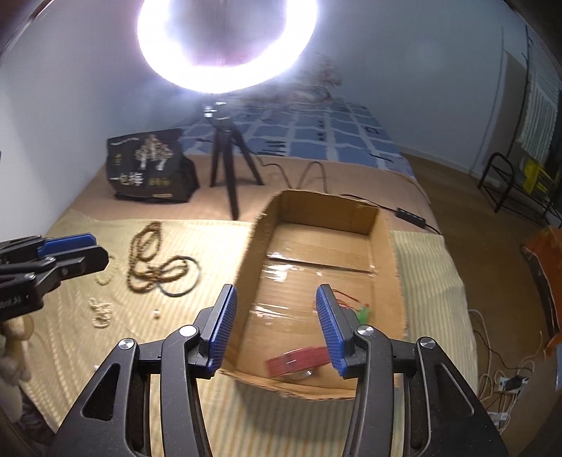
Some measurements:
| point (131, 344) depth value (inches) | 2.4 |
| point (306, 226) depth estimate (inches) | 13.6 |
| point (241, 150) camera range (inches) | 14.9 |
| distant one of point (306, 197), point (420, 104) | point (420, 104) |
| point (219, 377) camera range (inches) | 7.6 |
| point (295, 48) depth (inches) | 8.5 |
